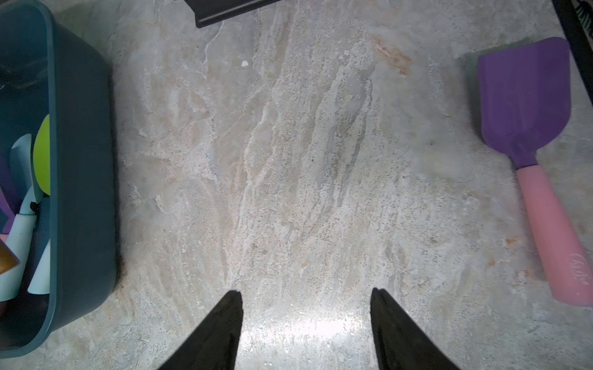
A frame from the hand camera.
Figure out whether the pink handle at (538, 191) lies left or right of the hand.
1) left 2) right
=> 2
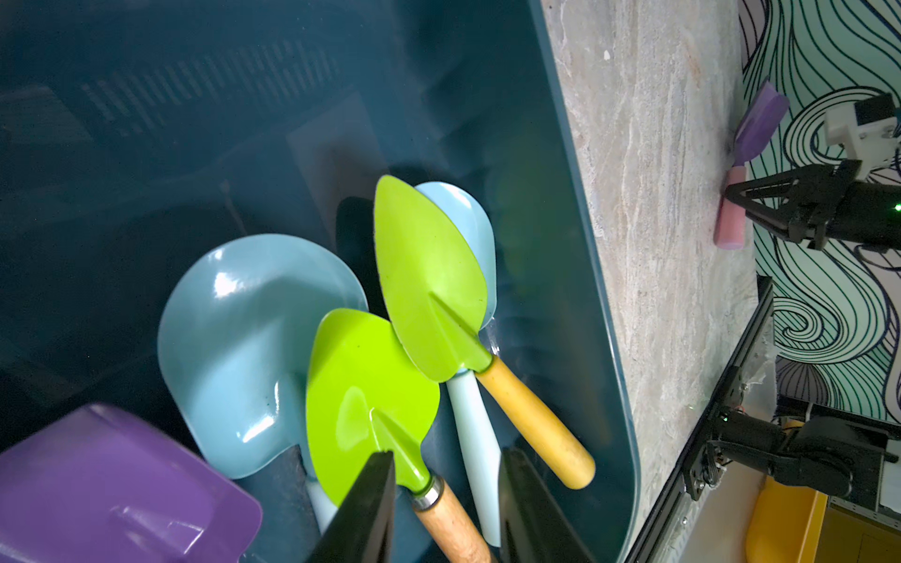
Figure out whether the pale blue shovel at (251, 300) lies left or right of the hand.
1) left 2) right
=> 1
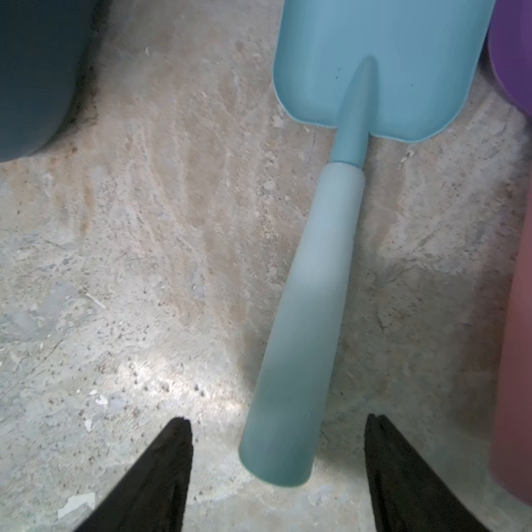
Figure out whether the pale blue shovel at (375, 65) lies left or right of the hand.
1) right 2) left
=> 1
